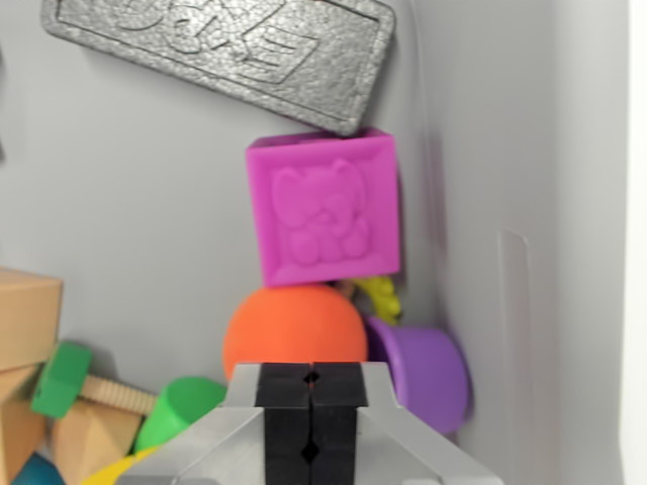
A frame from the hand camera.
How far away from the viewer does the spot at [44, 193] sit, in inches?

9.4 in

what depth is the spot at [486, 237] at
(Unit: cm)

18.2 cm

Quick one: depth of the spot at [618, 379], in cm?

14.9 cm

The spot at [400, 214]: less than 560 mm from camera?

yes

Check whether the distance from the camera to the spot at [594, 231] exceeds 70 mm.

yes

